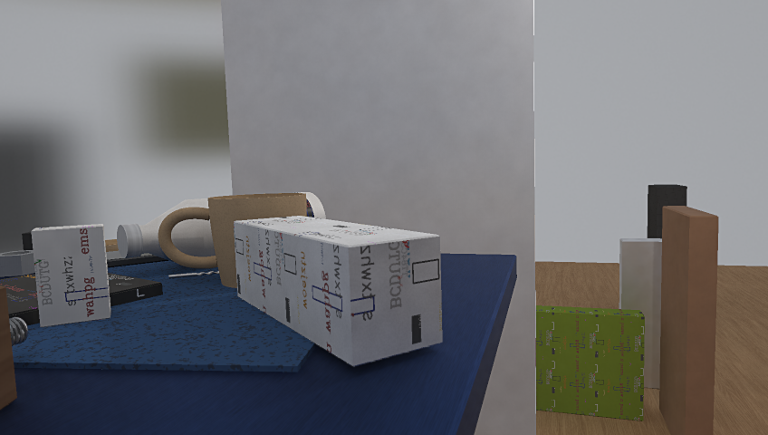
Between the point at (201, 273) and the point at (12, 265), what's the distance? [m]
0.206 m
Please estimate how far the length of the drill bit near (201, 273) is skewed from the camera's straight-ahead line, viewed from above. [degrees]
73°
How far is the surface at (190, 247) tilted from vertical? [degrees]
18°
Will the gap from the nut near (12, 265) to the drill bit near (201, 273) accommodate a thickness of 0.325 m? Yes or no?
no
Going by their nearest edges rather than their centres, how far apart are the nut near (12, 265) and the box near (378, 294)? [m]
0.283 m
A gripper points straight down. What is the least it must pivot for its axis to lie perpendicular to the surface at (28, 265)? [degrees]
90°
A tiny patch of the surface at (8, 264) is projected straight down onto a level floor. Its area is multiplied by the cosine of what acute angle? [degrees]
90°
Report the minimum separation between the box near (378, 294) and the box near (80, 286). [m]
0.082 m
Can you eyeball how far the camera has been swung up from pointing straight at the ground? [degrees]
85°
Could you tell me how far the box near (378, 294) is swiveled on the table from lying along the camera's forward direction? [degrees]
33°
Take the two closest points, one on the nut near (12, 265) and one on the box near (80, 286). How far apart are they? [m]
0.233 m
